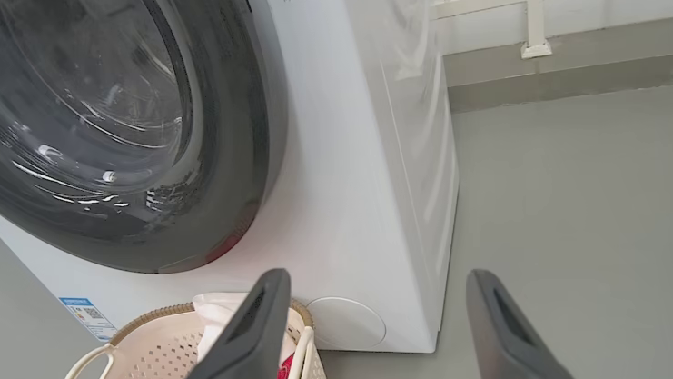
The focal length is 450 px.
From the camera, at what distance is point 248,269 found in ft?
1.75

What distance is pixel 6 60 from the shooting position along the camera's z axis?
52.5 centimetres

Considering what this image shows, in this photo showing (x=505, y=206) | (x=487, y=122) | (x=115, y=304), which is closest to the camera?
(x=115, y=304)

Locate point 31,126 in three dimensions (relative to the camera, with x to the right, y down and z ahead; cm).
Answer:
(-35.3, -7.2, 53.6)

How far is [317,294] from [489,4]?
0.88m

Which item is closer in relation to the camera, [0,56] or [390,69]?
[390,69]

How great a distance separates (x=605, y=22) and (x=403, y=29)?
0.94 meters

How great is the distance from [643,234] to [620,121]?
13.76 inches

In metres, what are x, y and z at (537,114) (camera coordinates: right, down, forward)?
(0.453, -0.168, 0.989)

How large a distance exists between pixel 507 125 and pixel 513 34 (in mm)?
309

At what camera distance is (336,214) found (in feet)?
1.46

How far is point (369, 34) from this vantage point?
374mm

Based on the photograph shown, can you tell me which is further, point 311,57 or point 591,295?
point 591,295

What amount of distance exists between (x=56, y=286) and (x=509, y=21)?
1.13 meters

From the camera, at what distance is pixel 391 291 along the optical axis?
0.49 metres

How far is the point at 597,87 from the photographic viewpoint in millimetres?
997

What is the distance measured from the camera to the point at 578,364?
1.604 feet

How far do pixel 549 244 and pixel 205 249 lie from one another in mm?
499

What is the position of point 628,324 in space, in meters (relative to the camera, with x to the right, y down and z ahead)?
(0.356, 0.163, 0.512)

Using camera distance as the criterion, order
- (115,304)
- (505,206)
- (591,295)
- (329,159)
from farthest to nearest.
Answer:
(505,206) → (115,304) → (591,295) → (329,159)

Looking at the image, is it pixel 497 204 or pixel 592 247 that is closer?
pixel 592 247

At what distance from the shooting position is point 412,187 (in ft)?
1.58

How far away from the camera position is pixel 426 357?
56.4 centimetres
